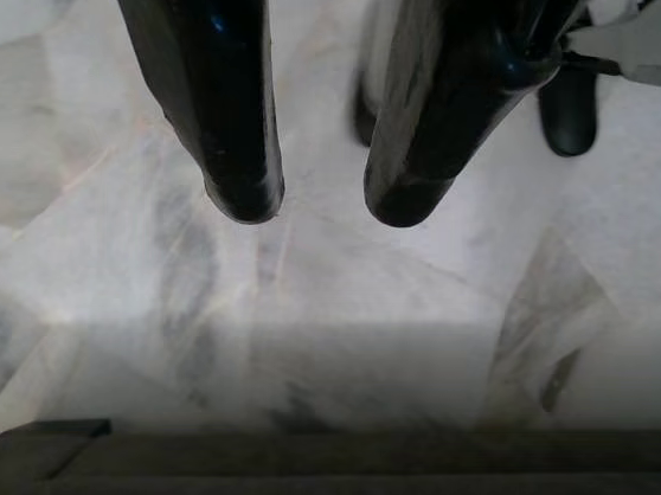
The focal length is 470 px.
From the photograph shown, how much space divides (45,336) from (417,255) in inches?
21.55

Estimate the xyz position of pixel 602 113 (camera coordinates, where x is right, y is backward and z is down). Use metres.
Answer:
(0.359, -0.623, -0.178)

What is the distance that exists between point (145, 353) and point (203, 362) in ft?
0.280

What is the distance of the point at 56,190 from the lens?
64.8cm

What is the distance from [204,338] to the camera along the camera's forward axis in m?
0.667

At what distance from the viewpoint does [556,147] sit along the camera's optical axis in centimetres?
62.2

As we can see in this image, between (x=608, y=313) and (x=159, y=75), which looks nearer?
(x=159, y=75)

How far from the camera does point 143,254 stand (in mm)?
656

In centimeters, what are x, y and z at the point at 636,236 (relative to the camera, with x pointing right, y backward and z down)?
(41.5, -64.3, -1.5)

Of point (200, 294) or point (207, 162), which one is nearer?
point (207, 162)

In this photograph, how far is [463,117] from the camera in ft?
0.208

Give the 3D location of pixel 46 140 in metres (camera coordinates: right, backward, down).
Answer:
(-0.399, -0.642, -0.151)

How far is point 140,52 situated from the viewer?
0.061 metres

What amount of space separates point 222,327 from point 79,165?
30.3cm

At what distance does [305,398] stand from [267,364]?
0.240ft

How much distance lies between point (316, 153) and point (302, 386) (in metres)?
0.329

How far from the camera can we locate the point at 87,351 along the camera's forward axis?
671 millimetres

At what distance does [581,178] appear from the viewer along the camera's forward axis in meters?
0.634

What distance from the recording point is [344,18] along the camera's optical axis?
24.12 inches

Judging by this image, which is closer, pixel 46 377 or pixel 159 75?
pixel 159 75

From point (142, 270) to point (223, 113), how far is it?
0.650 metres
